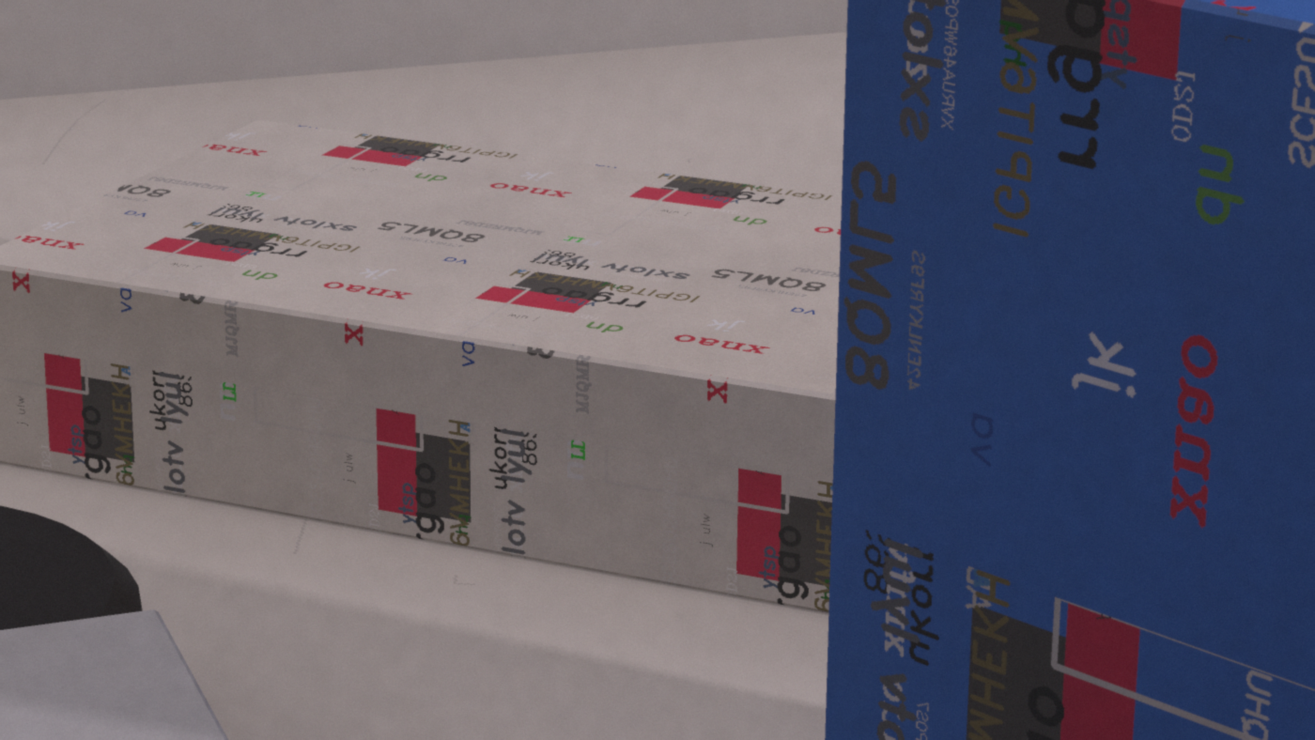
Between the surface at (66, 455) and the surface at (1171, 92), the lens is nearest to the surface at (1171, 92).
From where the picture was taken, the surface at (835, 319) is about 610 millimetres away.
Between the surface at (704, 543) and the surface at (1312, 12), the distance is 287 millimetres.
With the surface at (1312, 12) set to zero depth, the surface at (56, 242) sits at 332 millimetres.
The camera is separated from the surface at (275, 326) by 614 millimetres.
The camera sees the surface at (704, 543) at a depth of 592 millimetres.
